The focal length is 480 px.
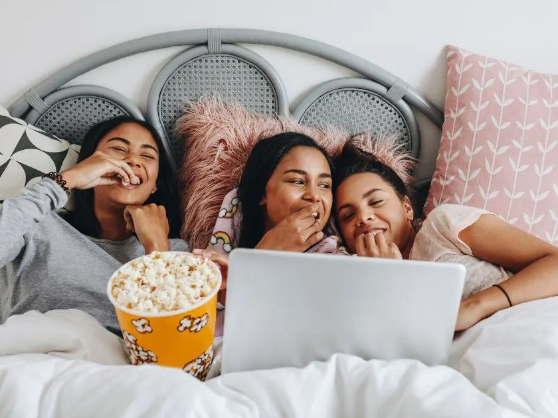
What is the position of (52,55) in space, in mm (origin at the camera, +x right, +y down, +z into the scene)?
(-735, -502, 1662)

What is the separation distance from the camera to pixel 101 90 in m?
1.61

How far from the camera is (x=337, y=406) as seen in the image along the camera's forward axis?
2.66 feet

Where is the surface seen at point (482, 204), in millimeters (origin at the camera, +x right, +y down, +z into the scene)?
(597, -15, 1373)

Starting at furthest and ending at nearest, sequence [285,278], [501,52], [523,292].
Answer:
[501,52] → [523,292] → [285,278]

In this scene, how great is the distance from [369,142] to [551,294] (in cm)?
69

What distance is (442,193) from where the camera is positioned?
1.45 meters

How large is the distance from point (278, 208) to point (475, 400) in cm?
75

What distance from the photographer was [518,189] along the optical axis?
135 cm

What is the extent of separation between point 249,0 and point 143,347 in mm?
1121

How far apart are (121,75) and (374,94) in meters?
0.83

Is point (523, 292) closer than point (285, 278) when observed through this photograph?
No

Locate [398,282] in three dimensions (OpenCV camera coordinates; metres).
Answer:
(0.19, 0.11, 0.74)

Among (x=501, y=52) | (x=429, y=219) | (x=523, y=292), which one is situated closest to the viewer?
(x=523, y=292)

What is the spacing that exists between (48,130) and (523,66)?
5.13 ft

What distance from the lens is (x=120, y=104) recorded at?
161 centimetres

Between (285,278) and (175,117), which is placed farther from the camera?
(175,117)

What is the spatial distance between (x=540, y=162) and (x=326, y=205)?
0.64 meters

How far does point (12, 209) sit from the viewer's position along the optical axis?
1241 millimetres

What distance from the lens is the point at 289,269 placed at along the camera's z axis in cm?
74

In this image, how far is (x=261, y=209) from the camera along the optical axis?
4.75 feet

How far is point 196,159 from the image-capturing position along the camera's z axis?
151 cm

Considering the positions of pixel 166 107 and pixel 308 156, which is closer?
pixel 308 156
